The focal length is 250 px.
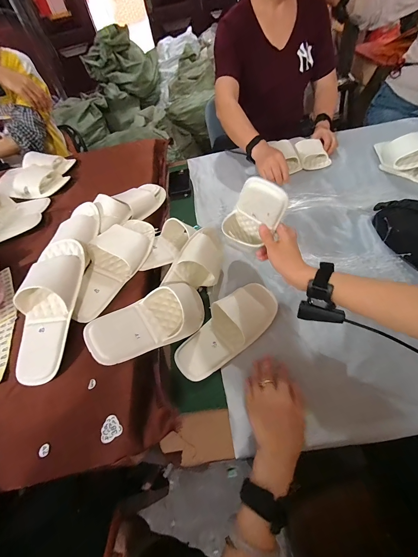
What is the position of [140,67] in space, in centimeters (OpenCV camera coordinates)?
(-59.8, -183.5, 214.4)

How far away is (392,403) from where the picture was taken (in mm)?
375

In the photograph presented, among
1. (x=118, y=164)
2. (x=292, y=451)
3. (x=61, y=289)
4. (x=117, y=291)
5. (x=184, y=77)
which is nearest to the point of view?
(x=292, y=451)

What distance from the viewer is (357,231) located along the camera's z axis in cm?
59.9

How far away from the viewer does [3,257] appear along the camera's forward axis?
1.894 feet

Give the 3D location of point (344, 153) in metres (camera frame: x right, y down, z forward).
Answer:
(0.463, -0.429, 0.844)

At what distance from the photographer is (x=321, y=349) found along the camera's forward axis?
17.16 inches

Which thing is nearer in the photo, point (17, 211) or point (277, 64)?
point (17, 211)

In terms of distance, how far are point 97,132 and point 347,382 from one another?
2541 mm

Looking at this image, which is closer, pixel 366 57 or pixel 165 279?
pixel 165 279

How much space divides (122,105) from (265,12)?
1784mm

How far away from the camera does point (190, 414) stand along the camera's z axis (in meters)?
0.41

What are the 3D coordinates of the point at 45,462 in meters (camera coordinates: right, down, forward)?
(-0.200, 0.224, 0.300)

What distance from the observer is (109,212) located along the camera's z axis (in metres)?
0.52

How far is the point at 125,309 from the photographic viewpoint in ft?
1.37

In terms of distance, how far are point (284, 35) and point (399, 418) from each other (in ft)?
3.75

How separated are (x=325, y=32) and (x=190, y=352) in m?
1.12

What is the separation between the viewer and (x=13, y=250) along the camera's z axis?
0.59m

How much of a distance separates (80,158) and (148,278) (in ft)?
2.16

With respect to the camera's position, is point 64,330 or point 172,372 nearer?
point 64,330

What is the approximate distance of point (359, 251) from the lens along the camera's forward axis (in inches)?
22.07

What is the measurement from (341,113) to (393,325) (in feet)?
7.89

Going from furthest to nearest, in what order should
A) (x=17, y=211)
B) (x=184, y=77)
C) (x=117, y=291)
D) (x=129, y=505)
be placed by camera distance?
(x=184, y=77)
(x=17, y=211)
(x=129, y=505)
(x=117, y=291)
